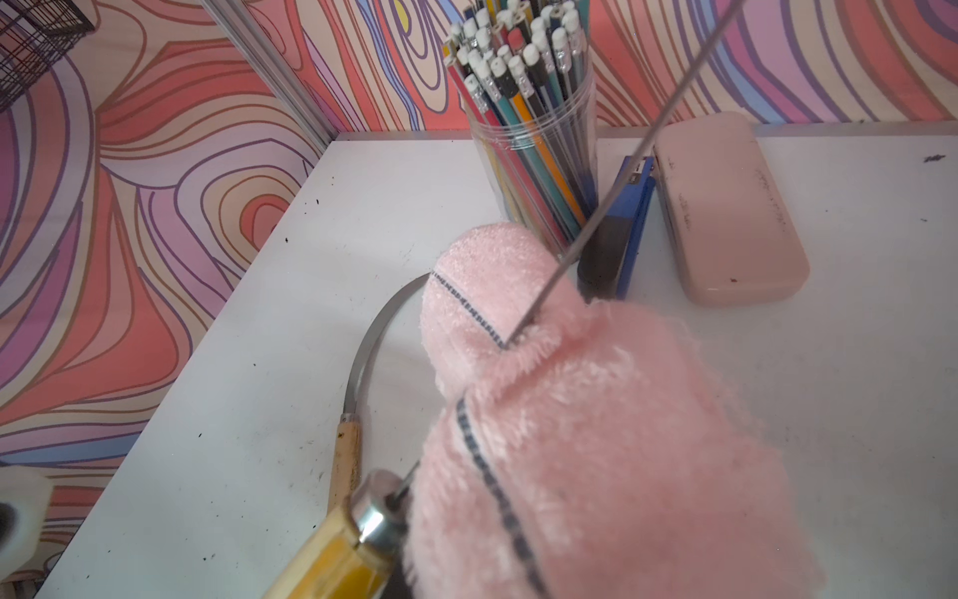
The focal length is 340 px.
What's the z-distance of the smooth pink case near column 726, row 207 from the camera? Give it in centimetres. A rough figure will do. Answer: Around 26 centimetres.
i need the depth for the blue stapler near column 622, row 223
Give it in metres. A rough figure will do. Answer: Around 0.26 metres.
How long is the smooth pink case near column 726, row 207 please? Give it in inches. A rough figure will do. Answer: Around 6 inches.
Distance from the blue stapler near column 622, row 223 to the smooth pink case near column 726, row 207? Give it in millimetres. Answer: Around 78 millimetres.
